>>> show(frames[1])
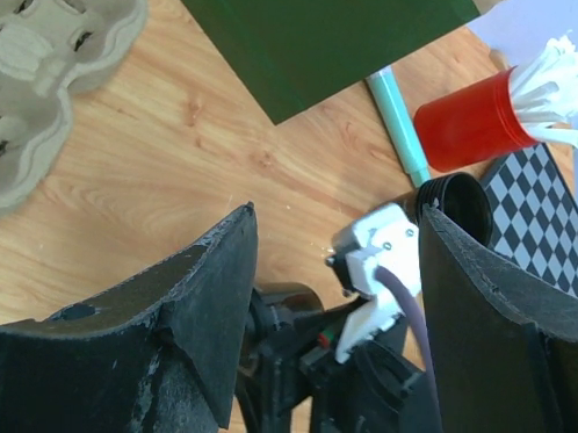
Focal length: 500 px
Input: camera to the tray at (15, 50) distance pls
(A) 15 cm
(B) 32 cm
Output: (B) 32 cm
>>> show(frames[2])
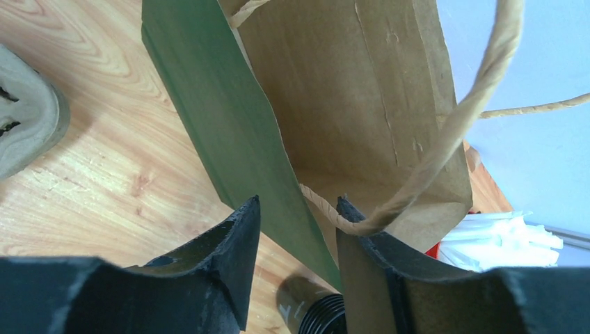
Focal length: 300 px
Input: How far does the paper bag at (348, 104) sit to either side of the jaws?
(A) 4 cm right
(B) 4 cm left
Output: (A) 4 cm right
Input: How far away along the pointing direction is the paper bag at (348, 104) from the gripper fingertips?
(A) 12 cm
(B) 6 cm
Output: (A) 12 cm
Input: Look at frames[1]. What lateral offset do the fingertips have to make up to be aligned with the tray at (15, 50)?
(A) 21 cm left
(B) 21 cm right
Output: (A) 21 cm left
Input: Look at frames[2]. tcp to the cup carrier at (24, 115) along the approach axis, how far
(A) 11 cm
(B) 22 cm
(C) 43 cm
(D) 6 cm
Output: (A) 11 cm
